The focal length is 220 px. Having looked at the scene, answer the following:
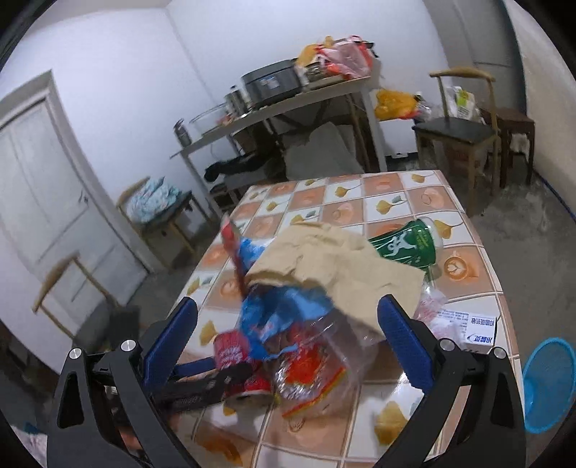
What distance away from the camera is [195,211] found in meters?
1.935

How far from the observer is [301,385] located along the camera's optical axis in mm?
199

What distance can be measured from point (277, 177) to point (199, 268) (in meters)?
1.034

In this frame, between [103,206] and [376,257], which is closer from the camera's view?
[376,257]

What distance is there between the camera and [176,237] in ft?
5.526

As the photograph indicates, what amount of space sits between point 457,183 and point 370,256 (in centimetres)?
136.9

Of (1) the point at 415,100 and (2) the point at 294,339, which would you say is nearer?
(2) the point at 294,339

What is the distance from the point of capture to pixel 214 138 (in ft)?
3.699

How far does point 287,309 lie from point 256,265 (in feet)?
0.200

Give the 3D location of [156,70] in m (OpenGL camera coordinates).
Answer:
(-1.287, 1.671, -1.461)

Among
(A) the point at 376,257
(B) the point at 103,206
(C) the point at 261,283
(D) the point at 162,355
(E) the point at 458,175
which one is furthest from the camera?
(B) the point at 103,206

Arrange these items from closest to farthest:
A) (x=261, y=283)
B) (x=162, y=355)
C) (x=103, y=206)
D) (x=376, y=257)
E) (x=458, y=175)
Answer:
(x=162, y=355)
(x=376, y=257)
(x=261, y=283)
(x=458, y=175)
(x=103, y=206)

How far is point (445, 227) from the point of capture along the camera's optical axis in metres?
0.320

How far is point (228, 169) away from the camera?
4.634 feet

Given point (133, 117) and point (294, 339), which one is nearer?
point (294, 339)

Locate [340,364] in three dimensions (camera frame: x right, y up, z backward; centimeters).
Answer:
(4.5, -10.4, -15.7)

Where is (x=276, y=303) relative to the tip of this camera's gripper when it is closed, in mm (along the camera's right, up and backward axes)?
(-11, -37, -113)

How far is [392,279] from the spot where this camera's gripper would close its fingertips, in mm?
110

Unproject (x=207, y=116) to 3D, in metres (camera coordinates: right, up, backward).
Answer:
(-0.475, 0.740, -1.153)

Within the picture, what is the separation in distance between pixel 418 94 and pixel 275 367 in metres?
2.291

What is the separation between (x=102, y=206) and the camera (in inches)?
53.01

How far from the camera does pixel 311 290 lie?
0.654ft

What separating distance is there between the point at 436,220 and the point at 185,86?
100.45 inches

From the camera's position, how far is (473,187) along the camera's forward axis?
0.760 meters

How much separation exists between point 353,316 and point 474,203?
1284 millimetres

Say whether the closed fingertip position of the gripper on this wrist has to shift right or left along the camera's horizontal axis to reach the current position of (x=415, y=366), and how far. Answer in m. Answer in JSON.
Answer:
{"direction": "right", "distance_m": 0.050}

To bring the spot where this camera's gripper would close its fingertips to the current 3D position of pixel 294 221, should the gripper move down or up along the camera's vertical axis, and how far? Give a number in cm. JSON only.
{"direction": "up", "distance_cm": 7.4}
